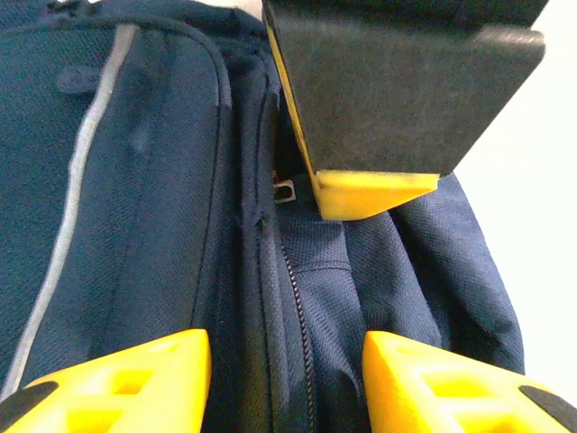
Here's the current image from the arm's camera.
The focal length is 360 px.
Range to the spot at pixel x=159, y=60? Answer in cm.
14.9 centimetres
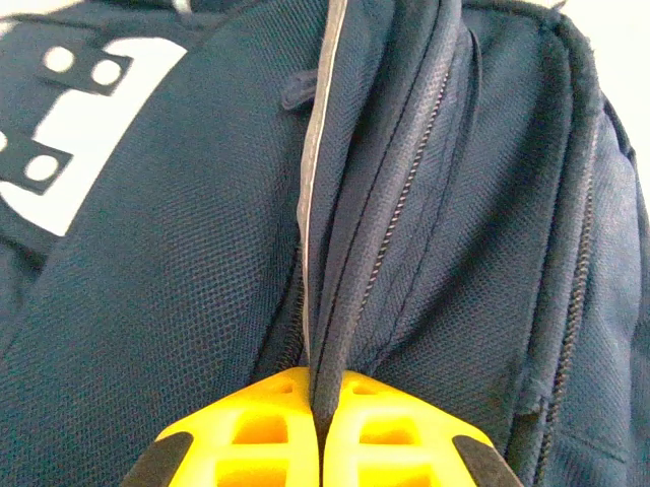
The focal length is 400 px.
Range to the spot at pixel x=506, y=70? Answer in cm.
11.5 centimetres
